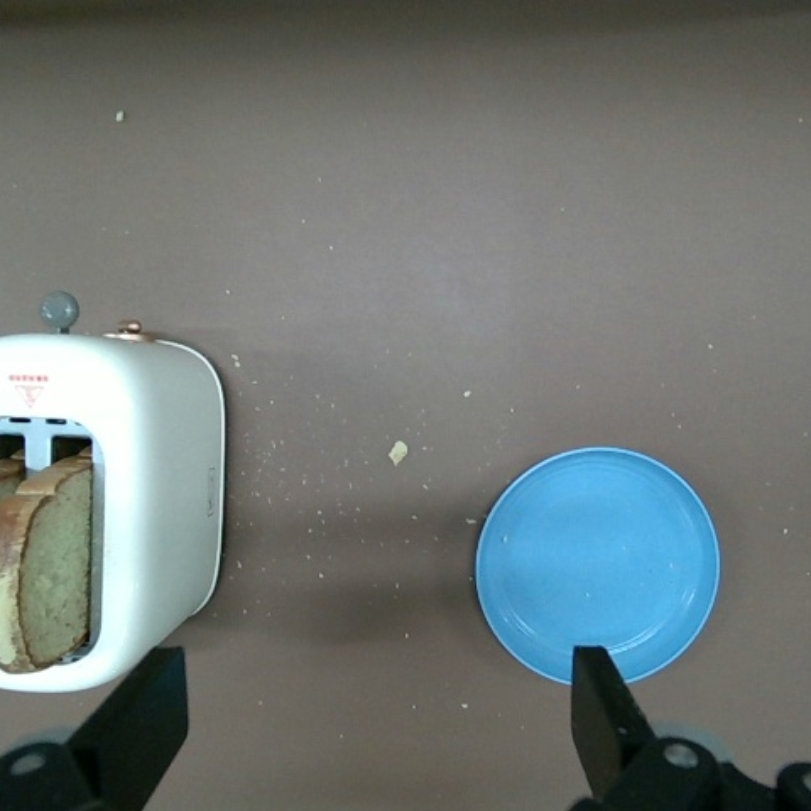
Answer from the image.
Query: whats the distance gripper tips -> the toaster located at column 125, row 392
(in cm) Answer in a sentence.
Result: The gap between the jaw tips and the toaster located at column 125, row 392 is about 29.1 centimetres.
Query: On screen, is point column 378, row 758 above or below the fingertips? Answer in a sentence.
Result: In the frame, point column 378, row 758 is below the fingertips.
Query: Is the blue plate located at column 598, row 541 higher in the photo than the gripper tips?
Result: Yes.
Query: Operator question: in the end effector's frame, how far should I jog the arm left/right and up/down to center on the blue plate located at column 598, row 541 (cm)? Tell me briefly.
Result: You'd move 15.6 centimetres right and 7.8 centimetres down.
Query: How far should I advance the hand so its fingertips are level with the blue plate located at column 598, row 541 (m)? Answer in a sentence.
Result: The approach depth from the fingertips to the blue plate located at column 598, row 541 is about 0.375 metres.
